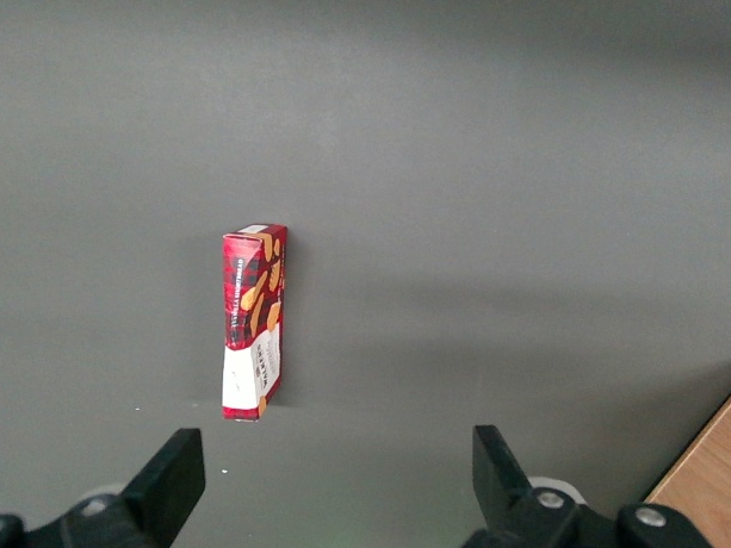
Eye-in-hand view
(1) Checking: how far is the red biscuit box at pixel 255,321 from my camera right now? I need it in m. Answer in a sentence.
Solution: The red biscuit box at pixel 255,321 has a depth from the camera of 0.472 m.
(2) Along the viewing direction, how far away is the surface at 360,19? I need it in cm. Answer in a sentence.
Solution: The surface at 360,19 sits 48.2 cm from the camera.
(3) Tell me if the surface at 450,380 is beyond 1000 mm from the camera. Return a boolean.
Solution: false
